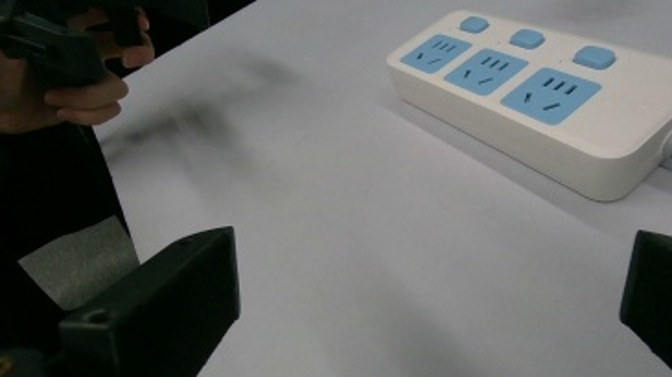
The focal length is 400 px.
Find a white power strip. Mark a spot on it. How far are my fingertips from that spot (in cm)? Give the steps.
Where the fingertips would meet: pixel (419, 232), depth ≈ 11.2 cm
White power strip: pixel (573, 102), depth ≈ 18.1 cm
Forward = object depth − fingertip depth = 18.1 − 11.2 = 6.9 cm
Right of the fingertips ≈ 7.6 cm
Down from the fingertips ≈ -5.5 cm
Distance = √(forward² + right² + down²) = √(6.9² + 7.6² + (-5.5)²) = 11.6 cm
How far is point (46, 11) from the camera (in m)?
0.241
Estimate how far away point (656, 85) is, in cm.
17.3
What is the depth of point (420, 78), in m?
0.234
